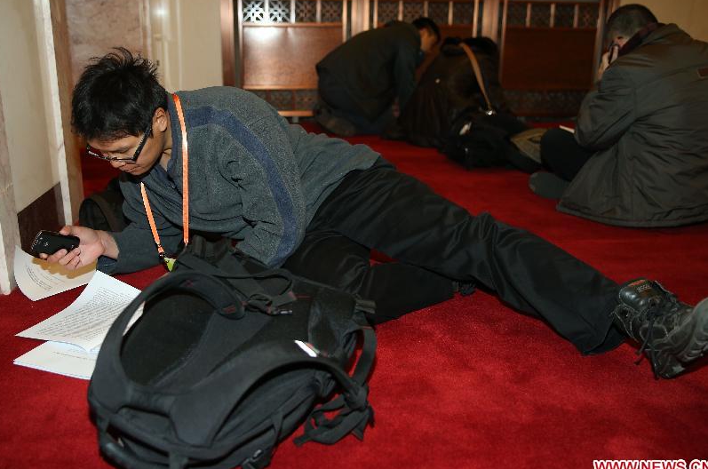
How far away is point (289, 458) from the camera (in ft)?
3.88

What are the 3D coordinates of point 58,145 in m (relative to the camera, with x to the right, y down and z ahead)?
(-1.16, -0.35, 2.38)

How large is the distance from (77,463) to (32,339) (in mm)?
560

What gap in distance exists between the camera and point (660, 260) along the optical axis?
232 cm

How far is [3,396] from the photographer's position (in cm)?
135

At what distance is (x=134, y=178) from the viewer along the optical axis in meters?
1.72

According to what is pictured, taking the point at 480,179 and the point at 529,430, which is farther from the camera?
the point at 480,179

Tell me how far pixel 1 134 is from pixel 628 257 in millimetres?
2208

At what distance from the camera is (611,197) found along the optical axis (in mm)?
2760

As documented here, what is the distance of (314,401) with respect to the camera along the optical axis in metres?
1.23

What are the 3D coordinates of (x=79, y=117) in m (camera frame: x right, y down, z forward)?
(-0.61, -0.26, 1.34)

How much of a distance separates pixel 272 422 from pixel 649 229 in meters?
2.18

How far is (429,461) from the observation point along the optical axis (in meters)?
1.19

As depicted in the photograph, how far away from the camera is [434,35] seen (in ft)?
16.8

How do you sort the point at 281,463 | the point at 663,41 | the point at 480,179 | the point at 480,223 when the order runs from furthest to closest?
the point at 480,179, the point at 663,41, the point at 480,223, the point at 281,463

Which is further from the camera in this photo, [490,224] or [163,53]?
[163,53]

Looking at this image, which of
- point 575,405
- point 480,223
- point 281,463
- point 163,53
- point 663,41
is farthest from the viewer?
point 163,53

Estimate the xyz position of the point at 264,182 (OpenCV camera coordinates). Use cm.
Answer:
(-22, -13, 150)

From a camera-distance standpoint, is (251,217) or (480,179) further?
(480,179)

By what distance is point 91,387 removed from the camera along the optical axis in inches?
42.0

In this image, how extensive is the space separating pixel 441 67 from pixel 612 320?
3.29 metres

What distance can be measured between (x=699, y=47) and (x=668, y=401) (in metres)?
1.81

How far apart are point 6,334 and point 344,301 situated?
95cm
